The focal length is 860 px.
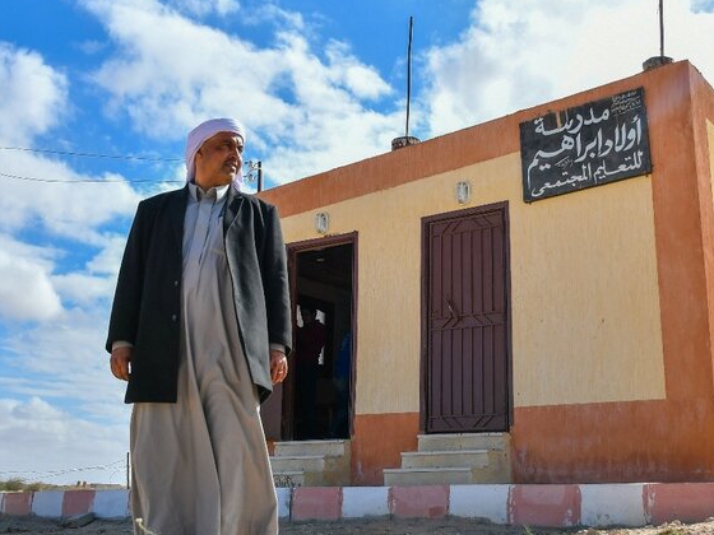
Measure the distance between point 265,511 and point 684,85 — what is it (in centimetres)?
491

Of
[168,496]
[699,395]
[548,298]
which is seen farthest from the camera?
[548,298]

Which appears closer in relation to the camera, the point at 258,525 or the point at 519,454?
the point at 258,525

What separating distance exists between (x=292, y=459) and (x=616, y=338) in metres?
3.29

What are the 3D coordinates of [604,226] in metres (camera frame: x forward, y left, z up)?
(6.65, -1.95, 0.33)

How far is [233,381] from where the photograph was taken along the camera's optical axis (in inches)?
123

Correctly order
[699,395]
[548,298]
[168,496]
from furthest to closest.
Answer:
[548,298] → [699,395] → [168,496]

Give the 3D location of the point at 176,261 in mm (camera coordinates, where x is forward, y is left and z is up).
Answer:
(3252, 674, 22)

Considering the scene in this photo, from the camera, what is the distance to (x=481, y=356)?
723 cm

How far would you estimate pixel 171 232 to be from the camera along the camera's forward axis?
3324mm

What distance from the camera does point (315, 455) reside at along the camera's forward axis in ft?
26.3

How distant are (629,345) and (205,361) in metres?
4.07

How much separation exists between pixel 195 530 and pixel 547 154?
4.94 m

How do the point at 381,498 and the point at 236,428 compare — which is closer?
the point at 236,428

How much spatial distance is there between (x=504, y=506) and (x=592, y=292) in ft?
6.51

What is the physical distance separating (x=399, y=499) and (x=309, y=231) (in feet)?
12.0

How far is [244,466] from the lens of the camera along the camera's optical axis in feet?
10.1

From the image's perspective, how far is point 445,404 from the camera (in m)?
7.32

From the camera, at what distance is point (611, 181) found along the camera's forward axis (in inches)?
263

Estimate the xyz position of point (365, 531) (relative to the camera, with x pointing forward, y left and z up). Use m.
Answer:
(5.41, -0.05, -1.67)

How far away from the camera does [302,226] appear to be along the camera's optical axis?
898 centimetres

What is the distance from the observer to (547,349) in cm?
677

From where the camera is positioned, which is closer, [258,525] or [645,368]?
[258,525]
